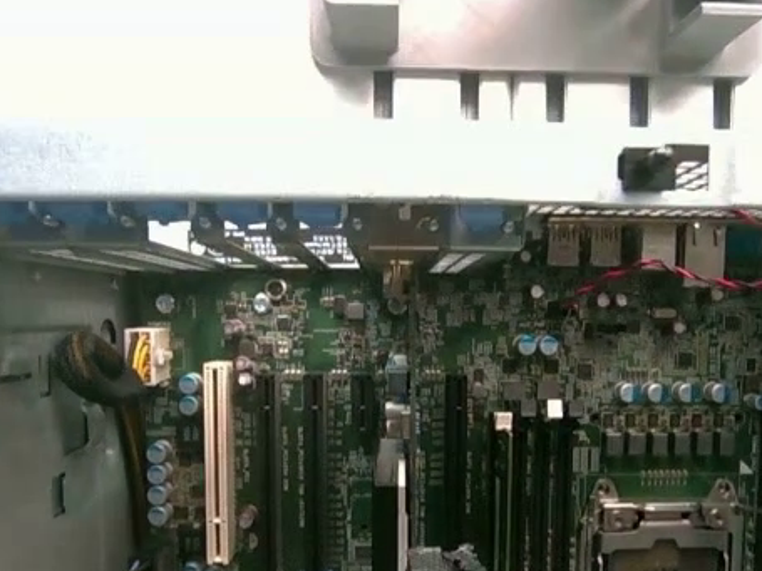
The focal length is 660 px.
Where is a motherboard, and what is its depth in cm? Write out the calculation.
Pixel: (545, 409)
Edge pixels: (148, 441), (759, 441)
Span in pixels = 759 - 148 = 611 px
Real span ≈ 27.4 cm
Distance from the camera = focal length × real span / span in pixels = 660 × 27.4 / 611 = 29.6 cm
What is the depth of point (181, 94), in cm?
29.2
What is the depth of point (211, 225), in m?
0.176
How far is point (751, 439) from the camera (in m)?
0.298
